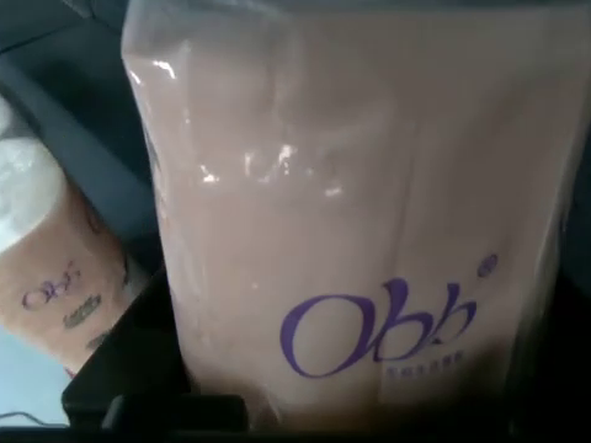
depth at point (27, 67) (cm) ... 66.7
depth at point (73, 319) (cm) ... 22.3
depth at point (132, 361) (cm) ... 8.2
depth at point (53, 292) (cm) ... 20.5
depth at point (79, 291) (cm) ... 21.7
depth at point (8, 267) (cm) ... 18.2
